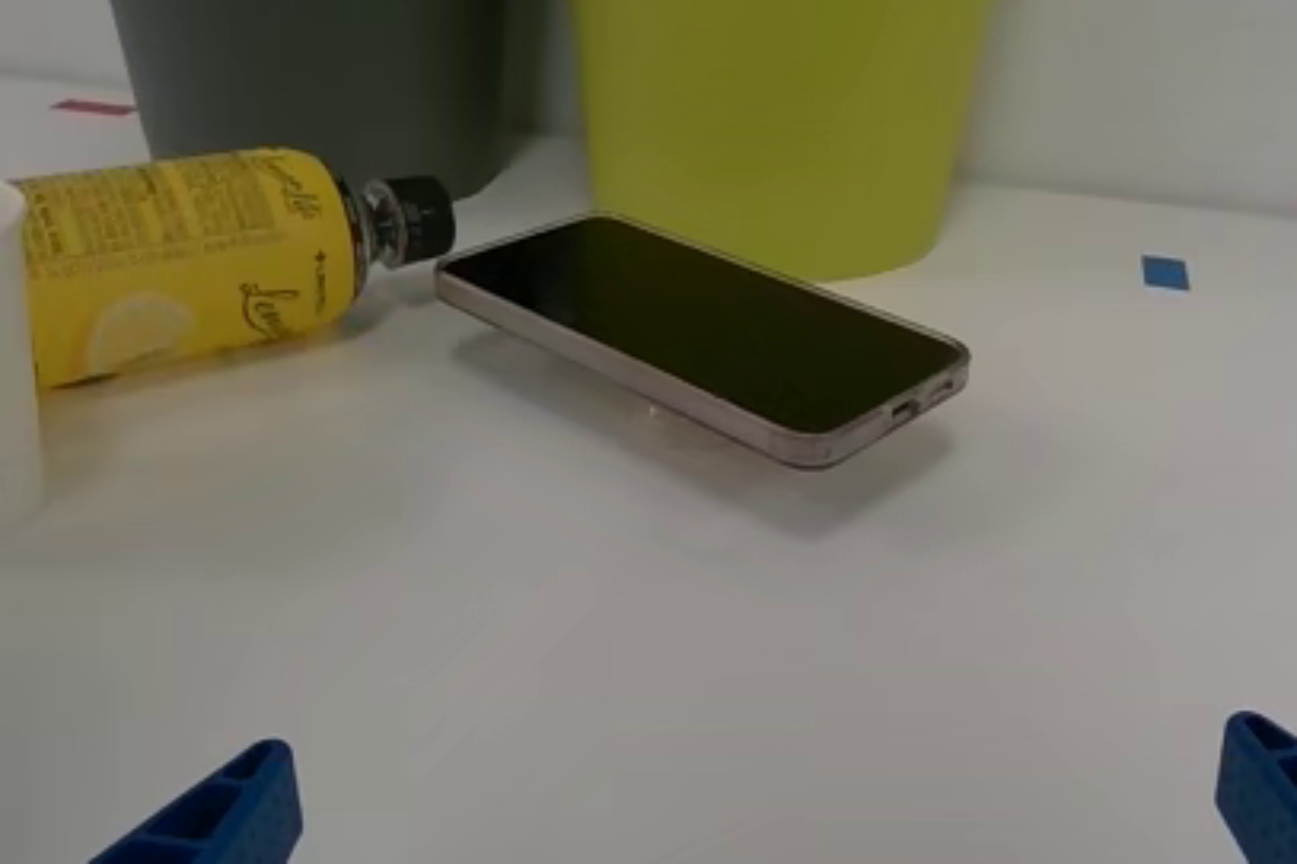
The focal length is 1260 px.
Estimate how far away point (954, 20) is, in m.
0.495
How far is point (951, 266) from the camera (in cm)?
54.4
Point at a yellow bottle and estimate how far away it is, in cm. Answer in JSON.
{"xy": [103, 275], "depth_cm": 37.2}
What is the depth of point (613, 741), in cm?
27.1
